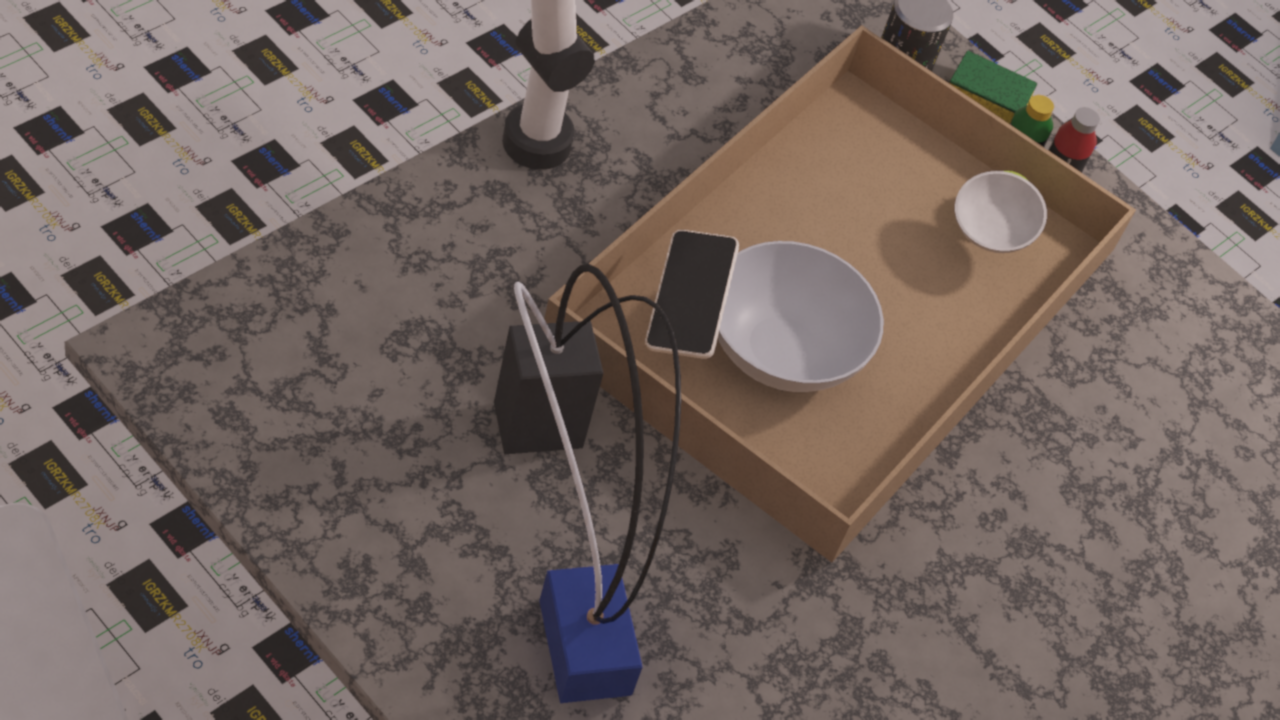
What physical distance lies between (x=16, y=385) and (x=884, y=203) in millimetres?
1409

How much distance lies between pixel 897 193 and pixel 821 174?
0.307 feet

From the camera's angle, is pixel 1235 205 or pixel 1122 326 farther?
pixel 1235 205

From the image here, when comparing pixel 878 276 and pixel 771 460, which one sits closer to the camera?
pixel 771 460

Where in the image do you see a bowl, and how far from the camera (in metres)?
[1000, 212], 2.452 metres

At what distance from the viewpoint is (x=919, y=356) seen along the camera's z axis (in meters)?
2.38

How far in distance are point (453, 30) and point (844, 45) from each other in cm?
135.4

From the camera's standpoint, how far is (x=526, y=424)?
7.106 feet

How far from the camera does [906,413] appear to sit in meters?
2.33

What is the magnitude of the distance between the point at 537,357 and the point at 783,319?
504 millimetres

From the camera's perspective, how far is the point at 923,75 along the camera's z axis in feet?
8.36

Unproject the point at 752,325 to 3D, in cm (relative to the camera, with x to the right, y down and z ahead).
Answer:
(12.5, -3.8, 235.5)

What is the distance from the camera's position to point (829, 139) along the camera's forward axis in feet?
8.37

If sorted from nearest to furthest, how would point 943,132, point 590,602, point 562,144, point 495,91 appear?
1. point 590,602
2. point 562,144
3. point 943,132
4. point 495,91

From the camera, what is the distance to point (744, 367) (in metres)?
2.26

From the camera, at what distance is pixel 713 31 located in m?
2.63

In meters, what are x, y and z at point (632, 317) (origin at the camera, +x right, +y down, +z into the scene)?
(-0.008, -0.047, 2.339)

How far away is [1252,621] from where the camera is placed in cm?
224.7
